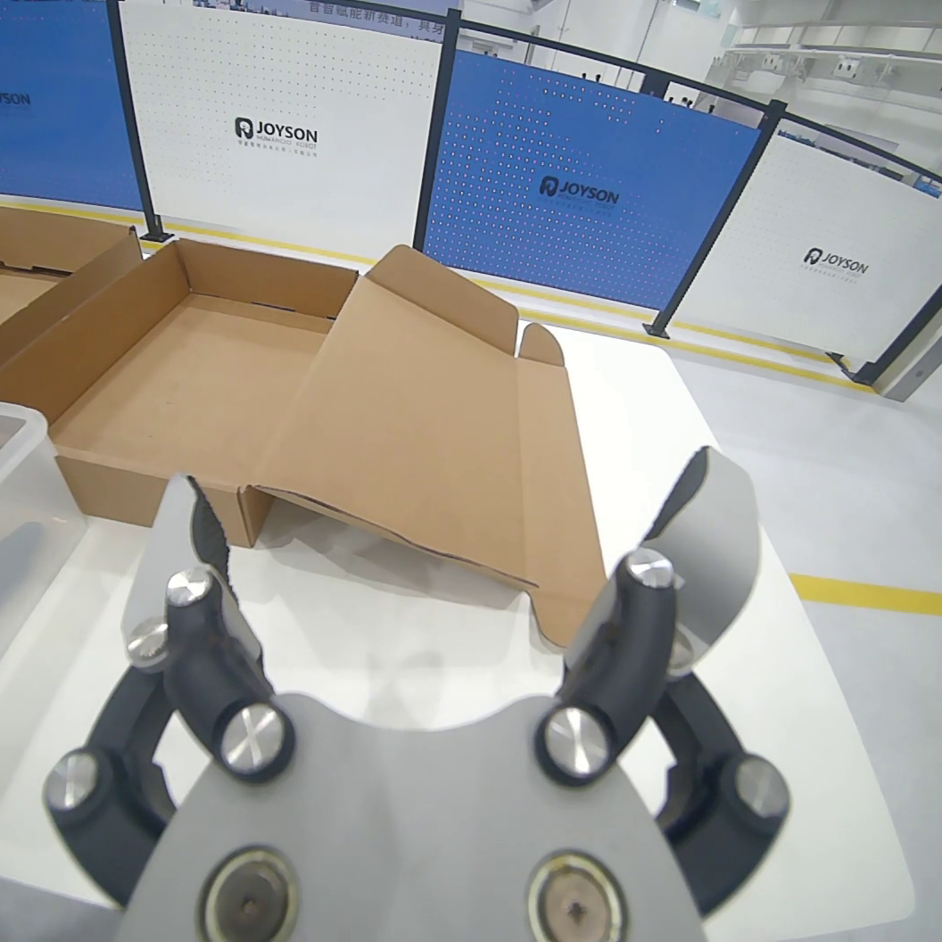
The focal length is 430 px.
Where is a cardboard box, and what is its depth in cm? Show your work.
Location: (400, 420)
Opposite edges: (55, 326), (584, 474)
Size in pixels = √((584 − 55)² + (474 − 326)²) = 549 px
True size ≈ 48.1 cm
Depth = focal length × true size / size in pixels = 430 × 48.1 / 549 = 37.7 cm
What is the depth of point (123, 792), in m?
0.06
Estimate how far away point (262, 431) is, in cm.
37.8
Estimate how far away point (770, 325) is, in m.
2.44
